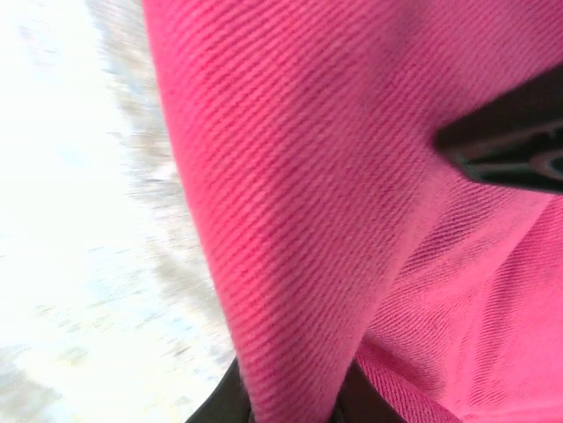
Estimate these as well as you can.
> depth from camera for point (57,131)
roughly 10cm
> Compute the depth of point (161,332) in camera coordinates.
roughly 12cm
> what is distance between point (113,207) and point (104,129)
roughly 2cm
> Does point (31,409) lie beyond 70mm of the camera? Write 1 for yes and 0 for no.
1
